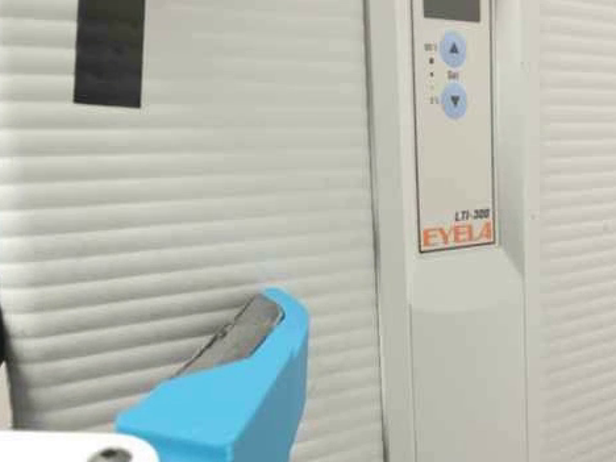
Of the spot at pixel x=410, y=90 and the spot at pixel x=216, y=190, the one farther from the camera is the spot at pixel x=410, y=90.
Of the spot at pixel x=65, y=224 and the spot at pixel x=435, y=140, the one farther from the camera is the spot at pixel x=435, y=140.
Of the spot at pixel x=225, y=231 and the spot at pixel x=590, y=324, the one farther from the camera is the spot at pixel x=590, y=324.
